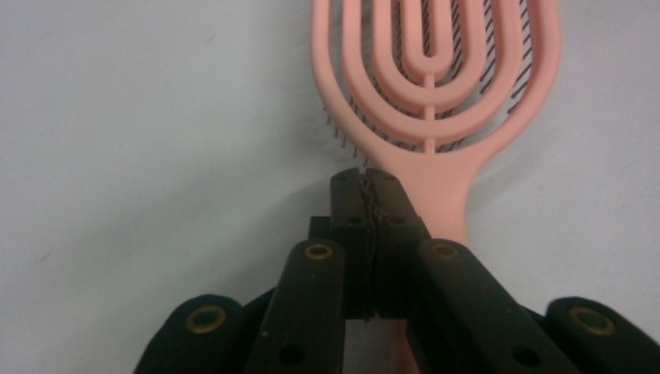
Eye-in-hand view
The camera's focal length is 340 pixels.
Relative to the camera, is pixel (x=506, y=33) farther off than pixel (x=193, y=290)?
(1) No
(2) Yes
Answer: 1
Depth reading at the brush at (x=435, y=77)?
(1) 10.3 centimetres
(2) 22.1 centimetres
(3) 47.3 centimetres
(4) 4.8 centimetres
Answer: 1
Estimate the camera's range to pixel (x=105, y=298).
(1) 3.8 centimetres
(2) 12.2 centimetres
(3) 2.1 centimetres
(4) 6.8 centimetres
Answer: 2
